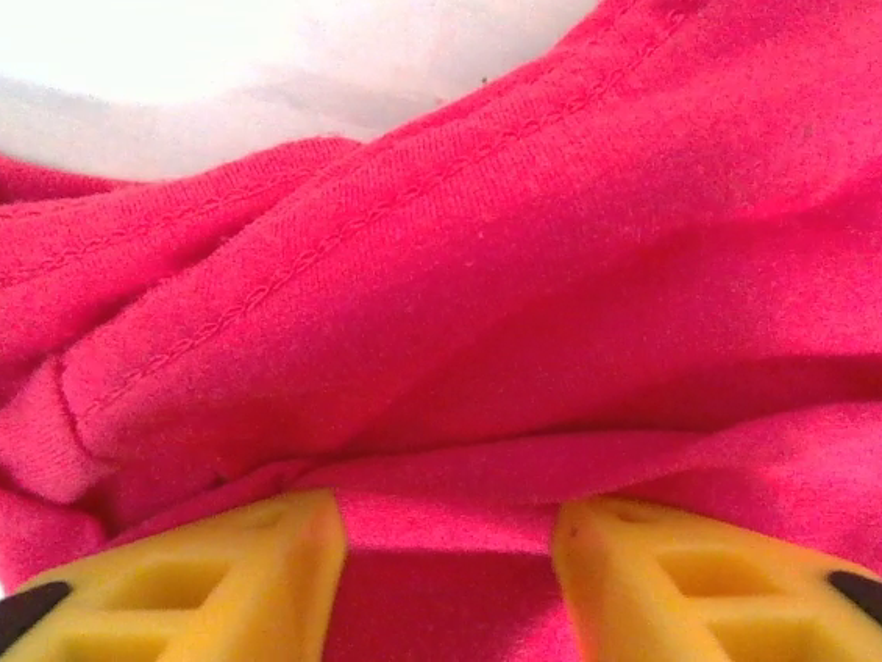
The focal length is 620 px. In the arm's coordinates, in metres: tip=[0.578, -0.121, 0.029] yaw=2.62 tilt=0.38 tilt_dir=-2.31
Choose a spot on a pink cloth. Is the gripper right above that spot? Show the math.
Pink cloth: at (639, 270)
Going straight down, the gripper lands at: (445, 509)
Offset right in the picture ≈ 0.030 m
Offset up in the picture ≈ 0.037 m
Picture right, in the arm's axes = (cos(yaw), sin(yaw)) = (cos(2.62), sin(2.62)) = (-0.867, 0.498)
Picture up, in the arm's axes = (-sin(yaw), cos(yaw)) = (-0.498, -0.867)
Move = offset right × picture right + offset up × picture up = 0.030 × (-0.867, 0.498) + 0.037 × (-0.498, -0.867) = (-0.044, -0.017) m
Target = tip + move = (0.578, -0.121) + (-0.044, -0.017) = (0.534, -0.138) m
Distance to move = √((-0.044)² + (-0.017)²) = 0.047 m
Lined up (within 0.02 m)? 0.047 ≥ 0.02, so no
